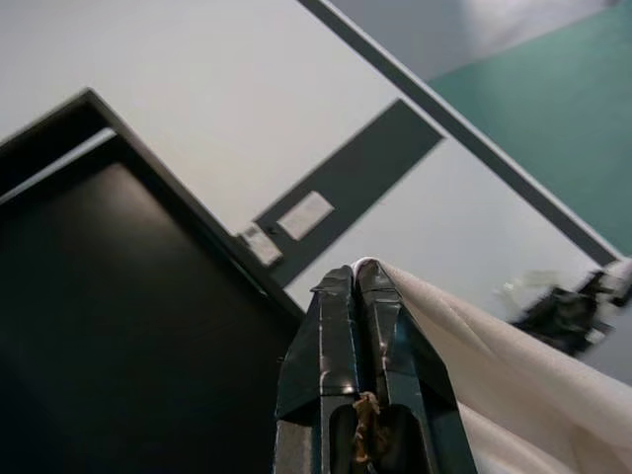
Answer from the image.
Query: Depth estimate for the spot at pixel x=335, y=147, please. Round it. Don't use digits.
Result: one hundred twenty-six centimetres
Query: For this image, determine the depth of the spot at pixel x=346, y=232. Round it. Don't use digits.
Result: one hundred eighteen centimetres
Query: Compute the norm of the vector from the spot at pixel x=127, y=132 to the spot at pixel x=346, y=232. Round it. Don't use digits.
Result: seventy-four centimetres
